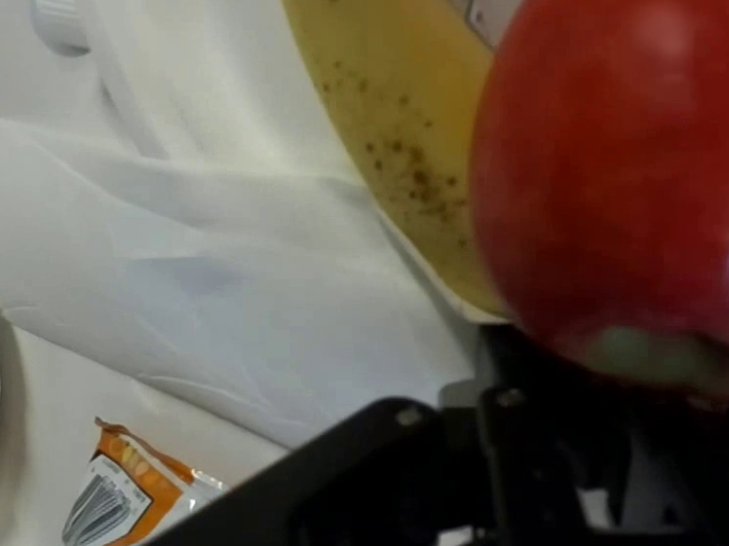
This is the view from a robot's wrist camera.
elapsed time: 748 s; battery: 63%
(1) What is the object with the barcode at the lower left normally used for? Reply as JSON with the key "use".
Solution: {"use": "packaging a product"}
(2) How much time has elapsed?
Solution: The elapsed time is 748 seconds.
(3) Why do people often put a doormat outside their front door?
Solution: It lets people wipe dirt and water off their shoes before they come inside.
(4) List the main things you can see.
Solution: apple, banana, orange and white wrapper, white sheet, black gripper
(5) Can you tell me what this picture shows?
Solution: A red apple and a spotted banana are seen close up beside a black gripper, with a crumpled white sheet and an orange and white wrapper on a pale surface.
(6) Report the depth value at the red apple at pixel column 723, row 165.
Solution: About 9.4 centimetres
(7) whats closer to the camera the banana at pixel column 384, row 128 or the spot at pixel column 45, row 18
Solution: The banana at pixel column 384, row 128
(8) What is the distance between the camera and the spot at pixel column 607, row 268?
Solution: About 10.4 centimetres
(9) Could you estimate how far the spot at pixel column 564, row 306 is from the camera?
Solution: About 11.3 centimetres
